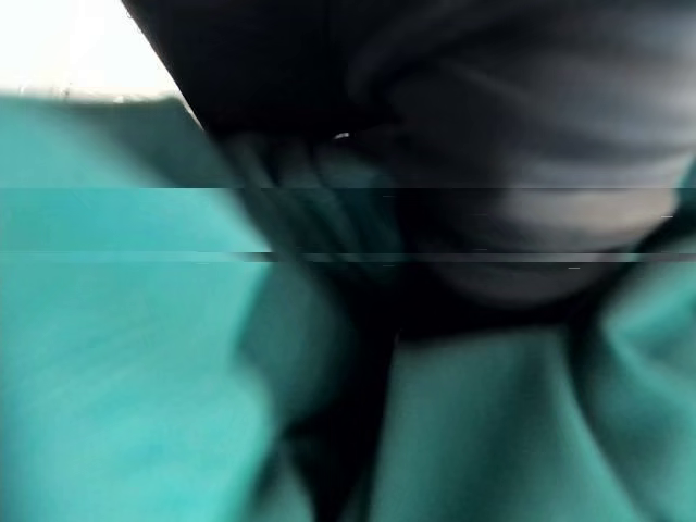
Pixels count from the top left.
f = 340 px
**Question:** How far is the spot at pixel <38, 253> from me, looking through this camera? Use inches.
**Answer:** 1.7

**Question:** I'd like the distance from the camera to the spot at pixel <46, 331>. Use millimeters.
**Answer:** 42

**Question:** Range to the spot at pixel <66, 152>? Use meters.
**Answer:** 0.046

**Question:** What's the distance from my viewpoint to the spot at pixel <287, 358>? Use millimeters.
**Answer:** 57

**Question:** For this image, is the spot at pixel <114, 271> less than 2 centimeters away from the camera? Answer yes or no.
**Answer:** no

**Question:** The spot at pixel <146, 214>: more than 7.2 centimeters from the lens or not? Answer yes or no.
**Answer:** no

